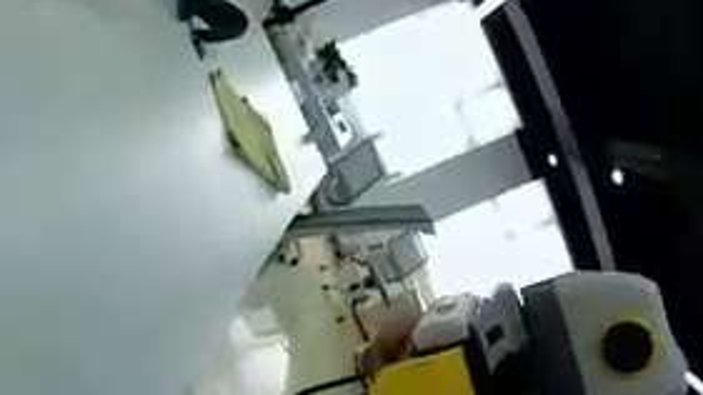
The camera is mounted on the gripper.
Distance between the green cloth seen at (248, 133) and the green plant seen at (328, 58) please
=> 3.245 meters
